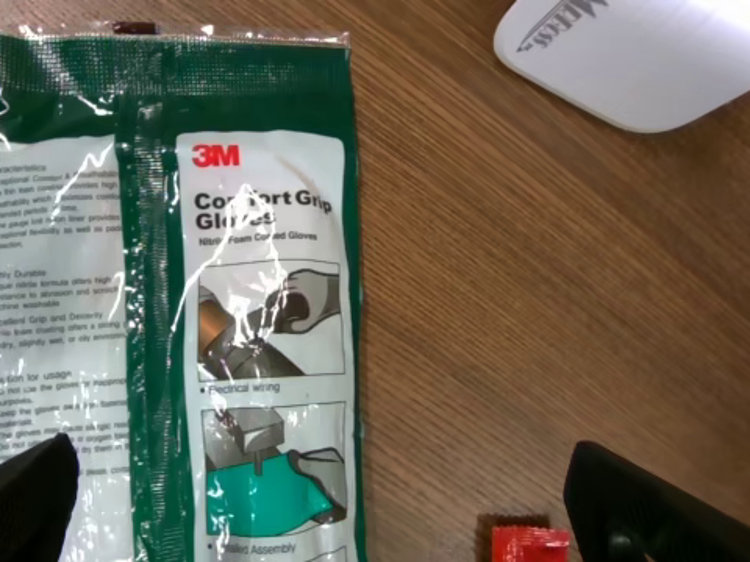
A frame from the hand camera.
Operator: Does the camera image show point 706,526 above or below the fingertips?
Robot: Below.
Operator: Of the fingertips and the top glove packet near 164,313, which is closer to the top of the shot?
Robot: The top glove packet near 164,313.
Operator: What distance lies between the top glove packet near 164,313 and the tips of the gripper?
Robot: Roughly 95 mm.
